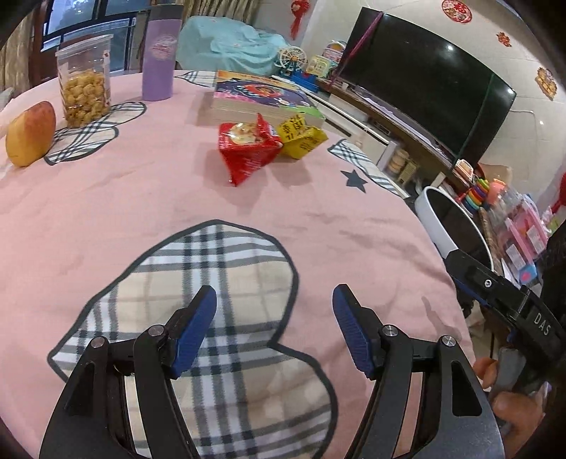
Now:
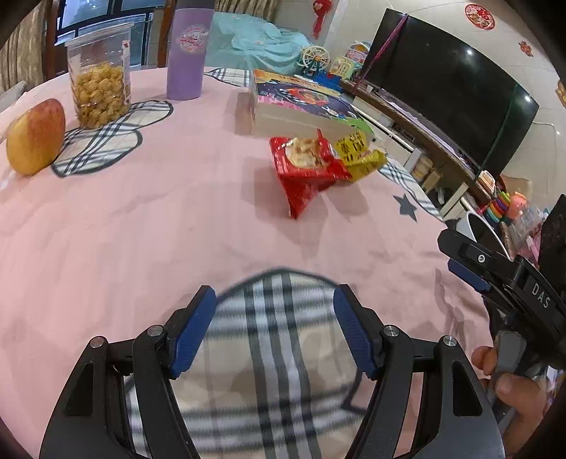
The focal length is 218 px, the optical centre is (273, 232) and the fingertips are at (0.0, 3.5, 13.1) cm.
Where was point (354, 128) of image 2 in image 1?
[302, 113]
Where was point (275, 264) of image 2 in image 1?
[211, 218]
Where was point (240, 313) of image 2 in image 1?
[177, 254]
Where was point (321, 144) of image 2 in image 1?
[259, 125]
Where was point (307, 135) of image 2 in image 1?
[252, 120]
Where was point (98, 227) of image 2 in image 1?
[78, 198]
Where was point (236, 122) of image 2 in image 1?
[198, 117]
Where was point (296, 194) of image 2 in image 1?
[237, 166]
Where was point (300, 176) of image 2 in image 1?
[237, 150]
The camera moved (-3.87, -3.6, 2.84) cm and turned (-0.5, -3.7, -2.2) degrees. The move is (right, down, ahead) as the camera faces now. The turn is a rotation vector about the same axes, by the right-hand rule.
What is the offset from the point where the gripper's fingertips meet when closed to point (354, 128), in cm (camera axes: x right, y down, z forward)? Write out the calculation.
Same point in image 1: (302, 113)
Lens distortion: too large to triangulate
Depth by eye ~ 25.4 cm
Right of the camera ~ 10.9 cm
Down from the camera ~ -14.0 cm
Offset = (right, down, depth) - fingertips = (10.9, -14.0, 25.4) - (0.0, 3.5, 13.1) = (10.9, -17.5, 12.3) cm
Is that point where the fingertips would close? no
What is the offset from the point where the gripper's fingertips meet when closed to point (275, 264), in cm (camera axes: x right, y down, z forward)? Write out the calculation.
Same point in image 1: (211, 218)
Lens distortion: small
Without the rotation = (211, 218) rotated by (0.5, 3.7, 2.2) degrees = (227, 214)
Shift in y = 214 - 264 = -50 px
Pixels from centre = 214 - 232 = -18 px
Depth = (focal length * move down - pixels from centre * move ahead) / shift = (218 * (-3.6) - (-18) * 2.84) / (-50) = (-784.8 - (-51.12)) / (-50) = -733.68 / (-50) = 14.7 cm
Right of the camera = (x - centre x) * depth / focal length = (275 - 273) * 14.7 / 218 = 0.1 cm
Down from the camera = (y - centre y) * depth / focal length = (264 - 232) * 14.7 / 218 = 2.2 cm
Offset = (right, down, depth) - fingertips = (0.1, 2.2, 14.7) - (0.0, 3.5, 13.1) = (0.1, -1.3, 1.6) cm
Is that point where the fingertips would close? no
